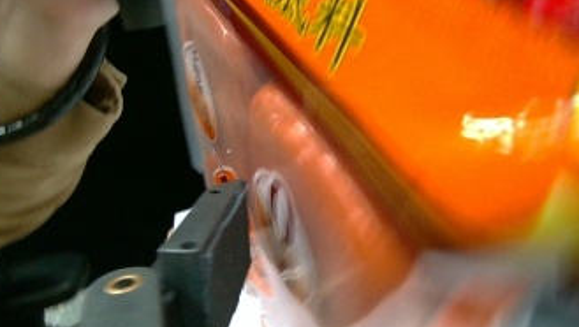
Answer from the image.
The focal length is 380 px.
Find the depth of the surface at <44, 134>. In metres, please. I'd estimate 0.292 m.
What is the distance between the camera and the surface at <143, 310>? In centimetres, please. 6.4 cm, roughly.
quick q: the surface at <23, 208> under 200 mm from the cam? No.
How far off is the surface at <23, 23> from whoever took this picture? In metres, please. It's roughly 0.234 m from the lens.
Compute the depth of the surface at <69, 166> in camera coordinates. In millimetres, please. 318 mm, roughly.
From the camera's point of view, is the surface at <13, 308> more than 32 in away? No.
